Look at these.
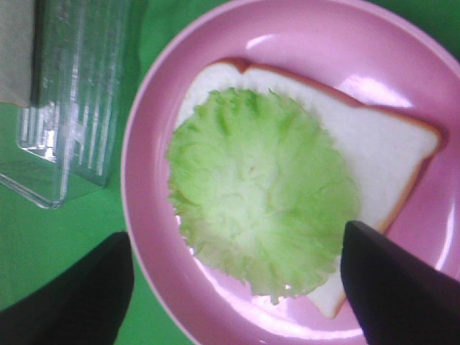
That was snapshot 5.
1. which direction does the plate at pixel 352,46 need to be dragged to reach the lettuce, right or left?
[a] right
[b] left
b
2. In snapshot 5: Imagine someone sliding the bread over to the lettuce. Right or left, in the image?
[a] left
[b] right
a
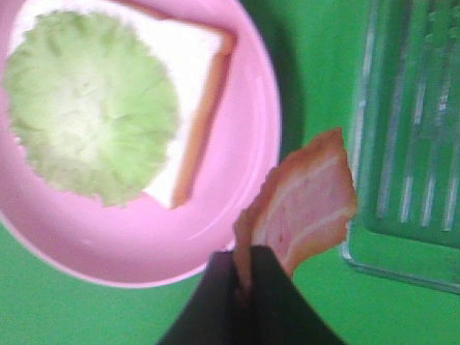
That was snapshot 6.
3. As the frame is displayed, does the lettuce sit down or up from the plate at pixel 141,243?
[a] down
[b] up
b
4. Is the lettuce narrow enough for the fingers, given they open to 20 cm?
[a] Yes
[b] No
a
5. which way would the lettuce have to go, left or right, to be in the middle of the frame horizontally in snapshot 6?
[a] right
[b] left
a
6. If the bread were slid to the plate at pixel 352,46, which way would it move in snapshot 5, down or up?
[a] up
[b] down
a
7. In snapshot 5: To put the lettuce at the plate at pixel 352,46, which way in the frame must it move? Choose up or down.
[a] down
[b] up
b
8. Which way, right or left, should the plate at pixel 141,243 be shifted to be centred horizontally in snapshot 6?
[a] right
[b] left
a
